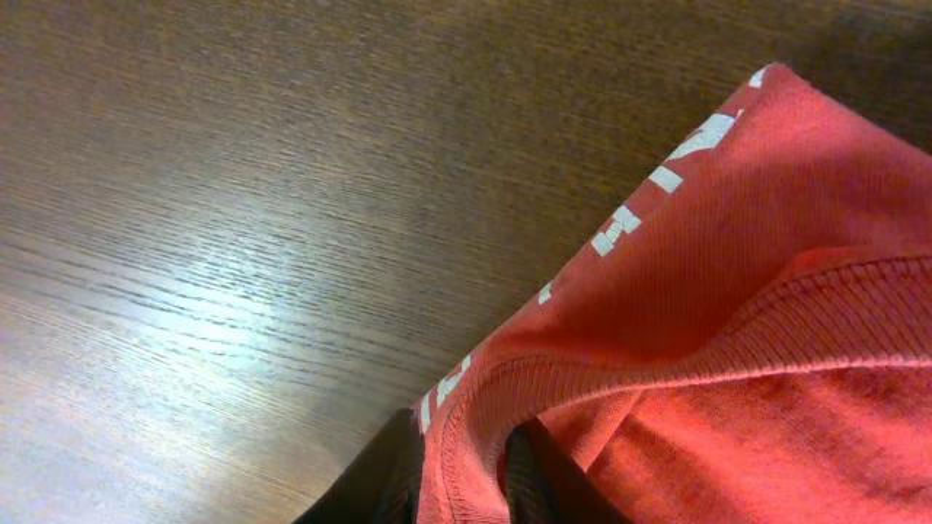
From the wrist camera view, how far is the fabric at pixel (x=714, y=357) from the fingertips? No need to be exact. 5 cm
